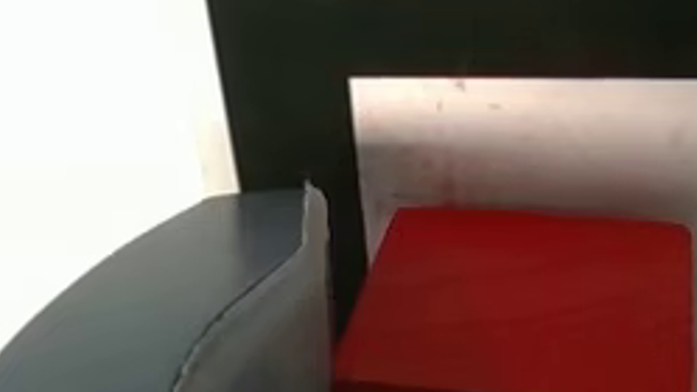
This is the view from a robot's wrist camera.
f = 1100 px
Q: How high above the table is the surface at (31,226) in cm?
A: 0.0
